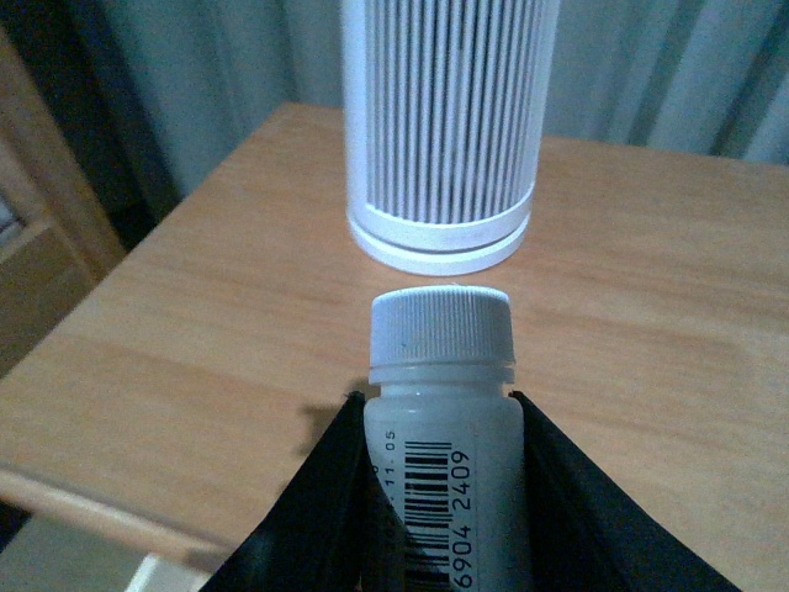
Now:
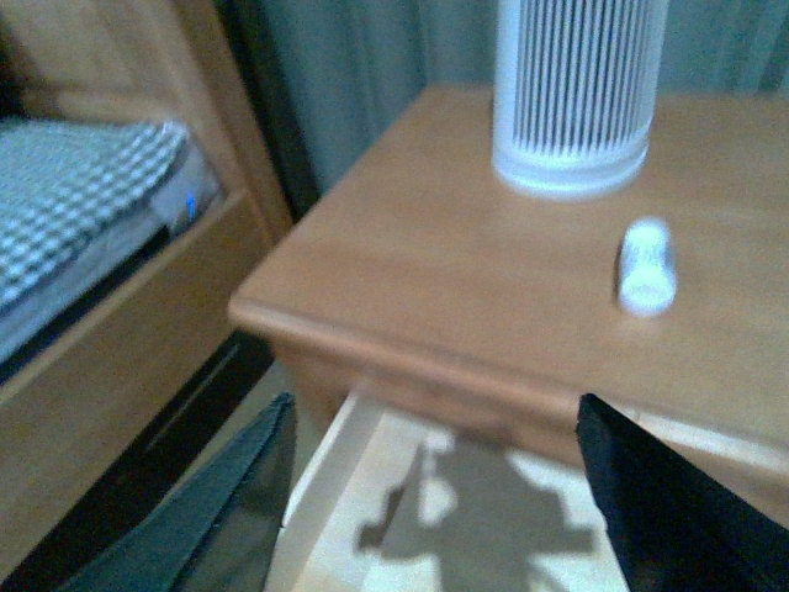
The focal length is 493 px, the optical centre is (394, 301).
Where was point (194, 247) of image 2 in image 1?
out of view
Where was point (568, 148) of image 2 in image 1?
[436, 213]
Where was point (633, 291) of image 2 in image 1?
hidden
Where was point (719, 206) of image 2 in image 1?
[614, 292]
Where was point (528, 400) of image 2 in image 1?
out of view
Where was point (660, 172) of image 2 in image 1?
[546, 238]
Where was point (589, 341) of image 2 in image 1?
hidden
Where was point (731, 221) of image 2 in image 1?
[628, 315]
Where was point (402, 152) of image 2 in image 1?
[236, 193]
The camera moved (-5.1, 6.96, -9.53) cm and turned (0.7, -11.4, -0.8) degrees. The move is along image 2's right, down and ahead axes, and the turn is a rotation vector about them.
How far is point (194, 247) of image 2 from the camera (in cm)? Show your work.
Match in image 1: out of view, so can't triangulate
Depth by eye ≈ 63.2 cm
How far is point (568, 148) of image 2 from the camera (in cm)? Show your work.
Match in image 1: (436, 213)
Lens distortion: small
Without the rotation = (436, 213) rotated by (-0.7, 11.4, 0.8) degrees = (539, 217)
Shift in y = 217 − 148 = 69 px
Pixels from centre = 217 − 301 = -84 px
Depth = (focal length × move down − pixels from centre × move ahead) / shift = (493 × 6.96 − (-84) × (-9.53)) / 69 = (3431.28 − 800.52) / 69 = 2630.76 / 69 = 38.1 cm
